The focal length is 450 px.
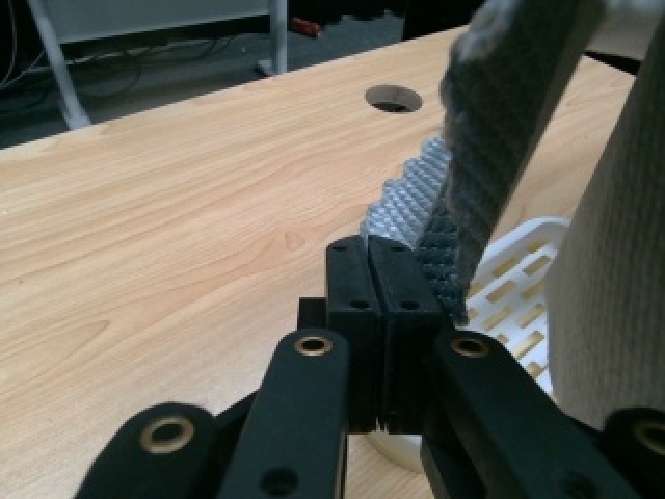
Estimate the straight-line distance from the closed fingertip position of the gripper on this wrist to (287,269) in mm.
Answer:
134

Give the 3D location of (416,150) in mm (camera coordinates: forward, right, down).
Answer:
(333, 62, -73)

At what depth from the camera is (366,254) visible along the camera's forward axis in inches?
4.60

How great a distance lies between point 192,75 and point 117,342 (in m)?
1.715

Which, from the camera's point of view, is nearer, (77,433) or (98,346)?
(77,433)

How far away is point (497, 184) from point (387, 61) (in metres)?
0.391

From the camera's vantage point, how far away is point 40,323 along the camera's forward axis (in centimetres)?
20.5

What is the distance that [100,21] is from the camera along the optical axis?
1.291 m

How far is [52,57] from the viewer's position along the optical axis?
123.7cm

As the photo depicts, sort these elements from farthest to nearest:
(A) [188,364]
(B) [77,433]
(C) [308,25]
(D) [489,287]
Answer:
(C) [308,25] → (D) [489,287] → (A) [188,364] → (B) [77,433]

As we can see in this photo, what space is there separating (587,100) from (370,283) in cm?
41.4

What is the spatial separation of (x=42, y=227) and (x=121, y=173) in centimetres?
6.0

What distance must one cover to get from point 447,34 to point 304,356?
20.32 inches

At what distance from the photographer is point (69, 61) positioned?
5.382 ft

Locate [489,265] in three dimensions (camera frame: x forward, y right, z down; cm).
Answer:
(23.2, 8.0, 0.8)

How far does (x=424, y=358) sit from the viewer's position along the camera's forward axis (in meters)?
0.079

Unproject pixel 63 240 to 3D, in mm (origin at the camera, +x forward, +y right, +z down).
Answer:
(242, -148, -5)

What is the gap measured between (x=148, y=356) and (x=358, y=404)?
14.6 cm

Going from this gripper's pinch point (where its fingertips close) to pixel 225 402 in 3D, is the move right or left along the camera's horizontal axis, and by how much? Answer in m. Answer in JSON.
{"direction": "left", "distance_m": 0.052}

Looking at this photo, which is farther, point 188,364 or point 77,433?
point 188,364

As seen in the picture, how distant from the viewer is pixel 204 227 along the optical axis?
0.259 m

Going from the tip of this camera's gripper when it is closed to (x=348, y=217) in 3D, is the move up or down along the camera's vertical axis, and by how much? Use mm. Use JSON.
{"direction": "up", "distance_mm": 26}

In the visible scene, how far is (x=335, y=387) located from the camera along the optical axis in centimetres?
6.3

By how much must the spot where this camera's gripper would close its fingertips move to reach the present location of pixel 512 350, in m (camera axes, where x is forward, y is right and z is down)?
(0.092, 0.074, 0.039)

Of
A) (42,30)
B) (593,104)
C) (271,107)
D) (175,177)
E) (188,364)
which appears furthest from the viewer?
(42,30)

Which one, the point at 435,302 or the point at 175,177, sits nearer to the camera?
the point at 435,302

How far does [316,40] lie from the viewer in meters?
2.084
